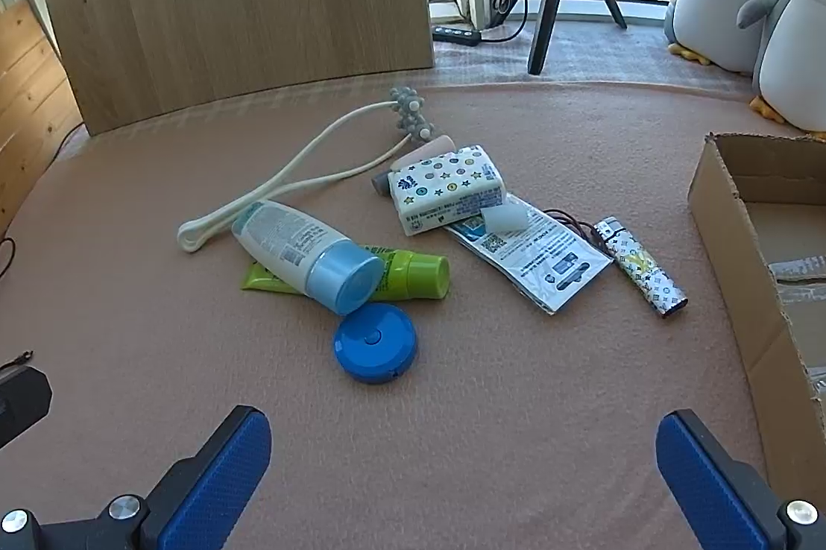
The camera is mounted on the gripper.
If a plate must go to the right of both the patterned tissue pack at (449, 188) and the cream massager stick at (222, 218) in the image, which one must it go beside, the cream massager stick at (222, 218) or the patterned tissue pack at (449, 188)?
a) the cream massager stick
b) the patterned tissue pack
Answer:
b) the patterned tissue pack
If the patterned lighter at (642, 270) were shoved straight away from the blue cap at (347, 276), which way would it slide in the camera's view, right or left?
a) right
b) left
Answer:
a) right
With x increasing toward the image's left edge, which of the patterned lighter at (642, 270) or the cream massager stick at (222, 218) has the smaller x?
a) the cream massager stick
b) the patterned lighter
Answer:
b) the patterned lighter
